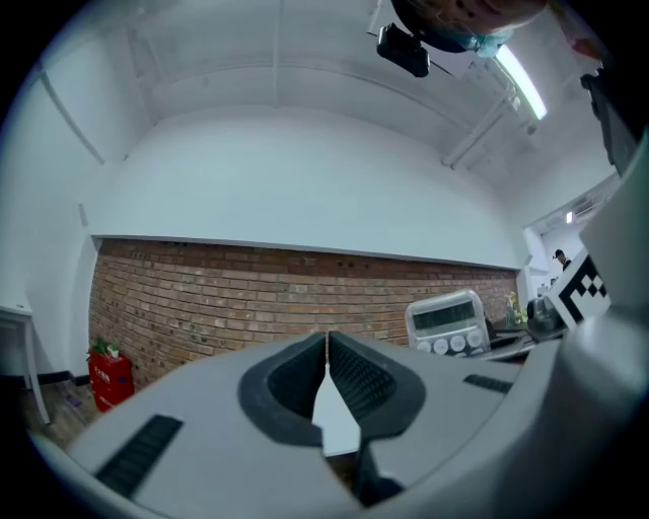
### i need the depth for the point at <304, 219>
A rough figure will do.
0.87 m

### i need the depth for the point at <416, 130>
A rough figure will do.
1.39 m

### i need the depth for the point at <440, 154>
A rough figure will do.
1.55 m

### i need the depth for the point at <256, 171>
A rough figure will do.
0.91 m

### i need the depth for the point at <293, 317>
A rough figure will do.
0.83 m

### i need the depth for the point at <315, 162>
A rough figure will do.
1.02 m

